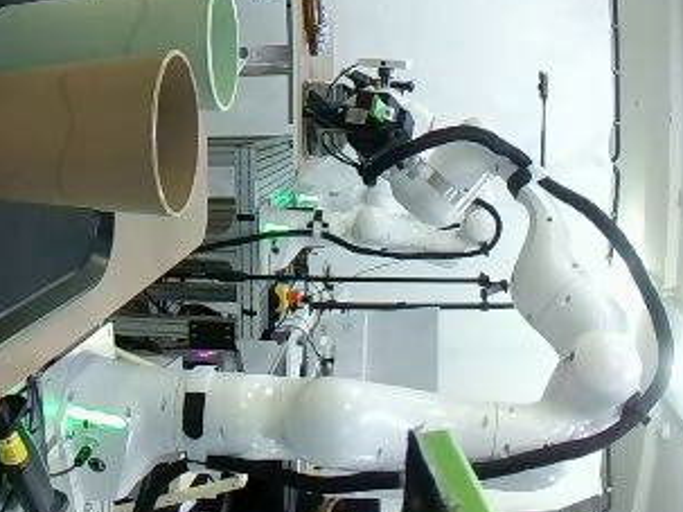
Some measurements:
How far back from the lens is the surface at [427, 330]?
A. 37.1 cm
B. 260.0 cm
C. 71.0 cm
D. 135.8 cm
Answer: B.
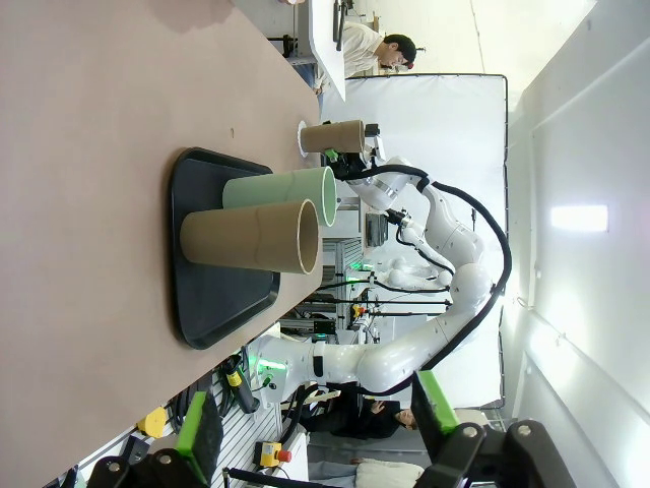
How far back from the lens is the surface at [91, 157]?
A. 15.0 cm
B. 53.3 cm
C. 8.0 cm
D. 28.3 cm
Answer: D.
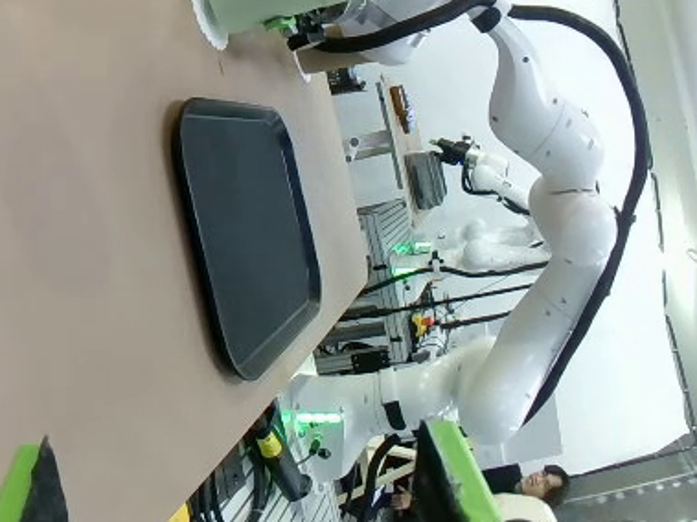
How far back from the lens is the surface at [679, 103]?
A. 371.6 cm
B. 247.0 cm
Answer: A.
